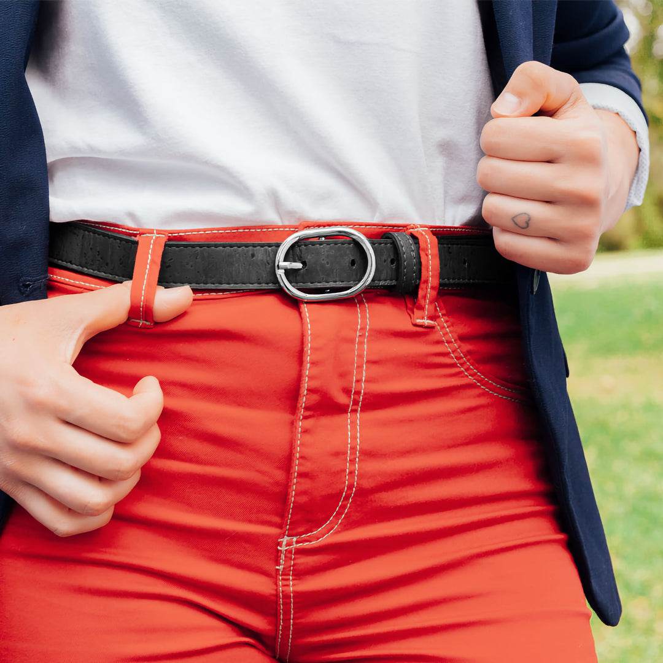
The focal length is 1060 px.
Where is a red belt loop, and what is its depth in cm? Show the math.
Location: (427, 277)
Edge pixels: (425, 228), (425, 326)
Size in pixels = 326 - 228 = 98 px
Actual size ≈ 5.3 cm
Depth = focal length * actual size / size in pixels = 1060 * 5.3 / 98 = 57.3 cm
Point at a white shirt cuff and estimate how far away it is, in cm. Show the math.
Location: (633, 121)
Edge pixels: (601, 83), (641, 202)
Size in pixels = sqrt((641 - 601)^2 + (202 - 83)^2) = 126 px
Actual size ≈ 7.7 cm
Depth = focal length * actual size / size in pixels = 1060 * 7.7 / 126 = 64.8 cm
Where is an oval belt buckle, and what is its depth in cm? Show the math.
Location: (299, 266)
Edge pixels: (275, 268), (374, 258)
Size in pixels = sqrt((374 - 275)^2 + (268 - 258)^2) = 100 px
Actual size ≈ 5.2 cm
Depth = focal length * actual size / size in pixels = 1060 * 5.2 / 100 = 55.1 cm
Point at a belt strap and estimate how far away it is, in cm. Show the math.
Location: (261, 261)
Edge pixels: (49, 255), (513, 267)
Size in pixels = sqrt((513 - 49)^2 + (267 - 255)^2) = 464 px
Actual size ≈ 25.0 cm
Depth = focal length * actual size / size in pixels = 1060 * 25.0 / 464 = 57.1 cm
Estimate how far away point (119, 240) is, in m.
0.569
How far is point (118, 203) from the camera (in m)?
0.580
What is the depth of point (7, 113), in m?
0.555
